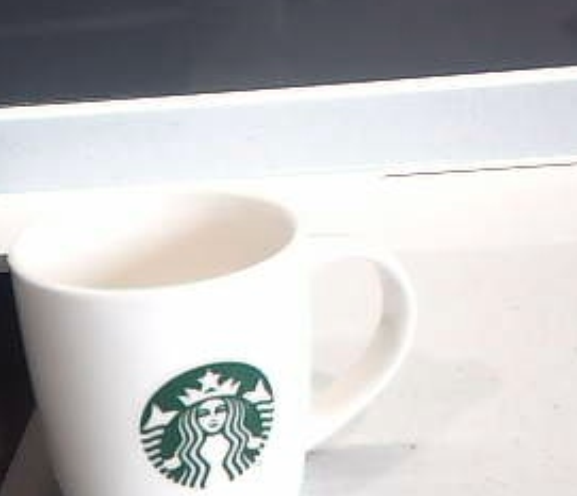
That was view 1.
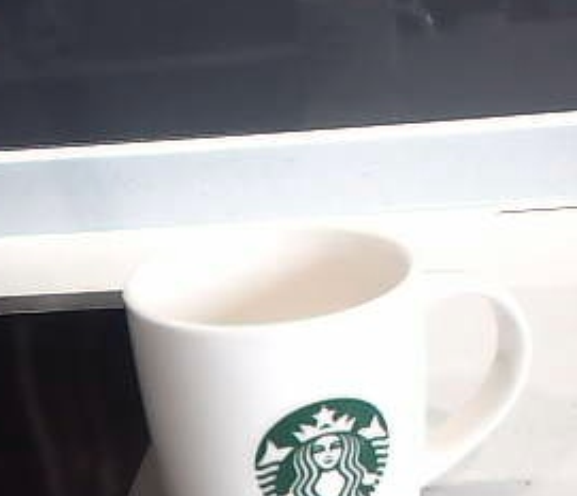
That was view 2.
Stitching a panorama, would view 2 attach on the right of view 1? No.
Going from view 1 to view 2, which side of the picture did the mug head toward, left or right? Right.
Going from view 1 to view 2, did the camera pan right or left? Left.
